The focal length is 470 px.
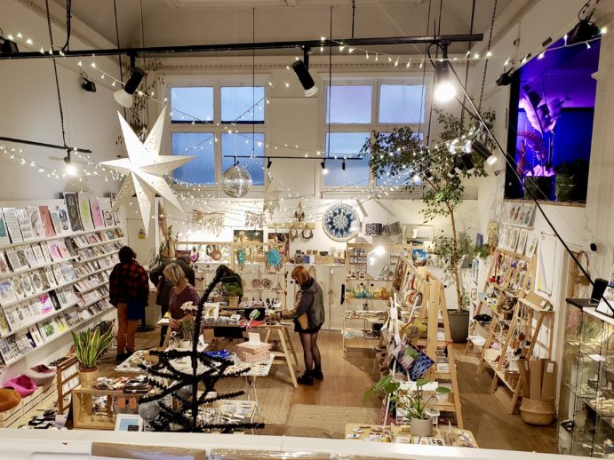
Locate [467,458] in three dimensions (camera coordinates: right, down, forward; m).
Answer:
(0.41, 0.59, 1.23)

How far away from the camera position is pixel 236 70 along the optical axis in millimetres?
8310

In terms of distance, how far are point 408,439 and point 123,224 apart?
6232 millimetres

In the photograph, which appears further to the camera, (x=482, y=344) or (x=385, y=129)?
(x=385, y=129)

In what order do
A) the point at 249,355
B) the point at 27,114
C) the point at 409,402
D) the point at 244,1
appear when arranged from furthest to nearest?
the point at 244,1, the point at 27,114, the point at 249,355, the point at 409,402

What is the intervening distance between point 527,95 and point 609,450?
425cm

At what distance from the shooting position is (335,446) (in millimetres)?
1238

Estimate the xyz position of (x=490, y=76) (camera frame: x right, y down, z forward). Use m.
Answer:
(2.65, -2.22, 6.91)

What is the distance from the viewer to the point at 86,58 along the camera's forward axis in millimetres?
6870

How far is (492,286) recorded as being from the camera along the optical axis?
6140 mm

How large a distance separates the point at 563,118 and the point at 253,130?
4.91 metres

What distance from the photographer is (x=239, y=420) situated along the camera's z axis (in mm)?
3458

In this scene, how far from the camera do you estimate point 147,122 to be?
28.0 feet

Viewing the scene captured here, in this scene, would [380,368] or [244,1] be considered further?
[244,1]

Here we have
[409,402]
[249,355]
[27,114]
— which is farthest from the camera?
[27,114]

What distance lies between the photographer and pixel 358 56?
26.4 feet

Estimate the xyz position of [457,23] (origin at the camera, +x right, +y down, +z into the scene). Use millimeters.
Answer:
(2451, -3386, 7791)

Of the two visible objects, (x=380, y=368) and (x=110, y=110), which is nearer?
(x=380, y=368)

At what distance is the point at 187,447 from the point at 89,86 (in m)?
6.80

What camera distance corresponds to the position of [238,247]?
8.03 m

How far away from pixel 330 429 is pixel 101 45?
6589 mm

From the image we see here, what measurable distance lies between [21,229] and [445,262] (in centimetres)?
621

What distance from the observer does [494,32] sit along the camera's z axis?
681cm
